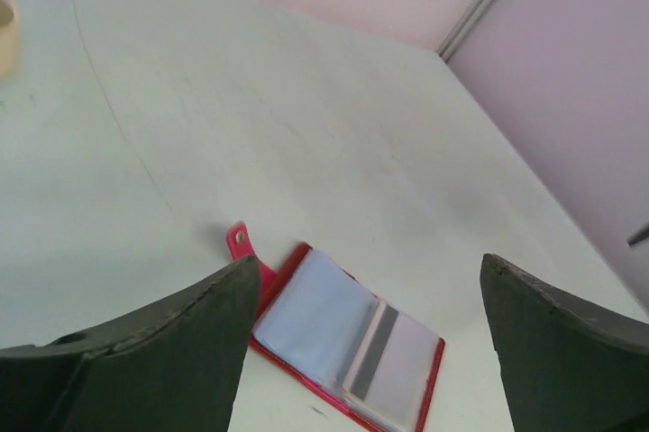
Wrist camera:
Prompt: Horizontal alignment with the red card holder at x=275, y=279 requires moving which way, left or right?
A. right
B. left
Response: B. left

